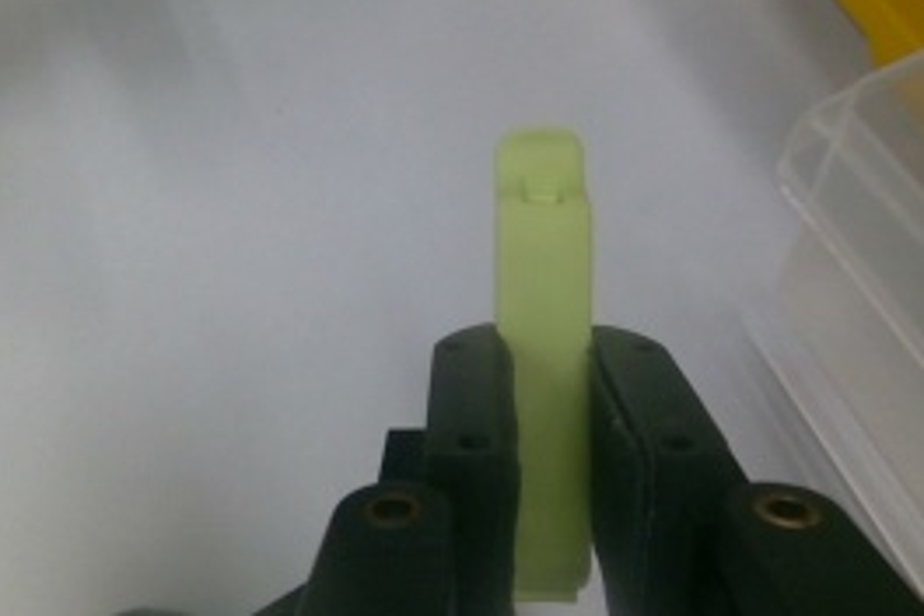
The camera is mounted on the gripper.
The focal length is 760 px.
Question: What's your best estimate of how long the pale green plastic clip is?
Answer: 56 mm

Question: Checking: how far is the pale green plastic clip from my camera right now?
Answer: 87 mm

